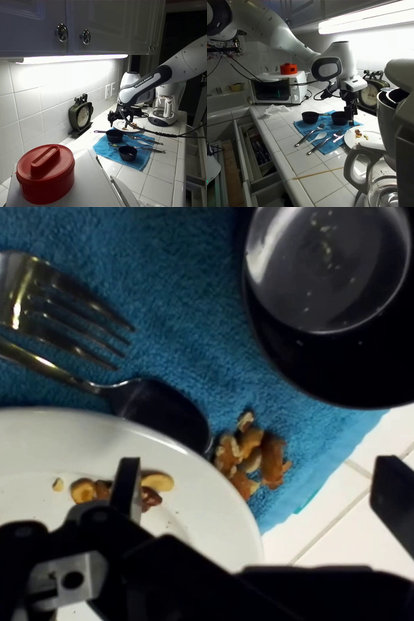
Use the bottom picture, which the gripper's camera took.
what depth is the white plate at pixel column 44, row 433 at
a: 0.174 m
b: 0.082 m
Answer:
a: 0.174 m
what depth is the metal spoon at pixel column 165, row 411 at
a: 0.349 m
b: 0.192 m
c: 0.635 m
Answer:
b: 0.192 m
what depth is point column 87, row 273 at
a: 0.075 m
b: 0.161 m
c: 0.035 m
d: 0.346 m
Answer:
b: 0.161 m
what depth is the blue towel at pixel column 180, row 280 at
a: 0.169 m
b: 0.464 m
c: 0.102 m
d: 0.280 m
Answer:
a: 0.169 m
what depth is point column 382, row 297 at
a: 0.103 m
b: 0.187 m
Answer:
b: 0.187 m
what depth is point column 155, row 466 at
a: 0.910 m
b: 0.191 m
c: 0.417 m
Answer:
b: 0.191 m
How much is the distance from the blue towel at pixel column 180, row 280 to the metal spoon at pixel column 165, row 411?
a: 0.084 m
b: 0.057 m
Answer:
b: 0.057 m
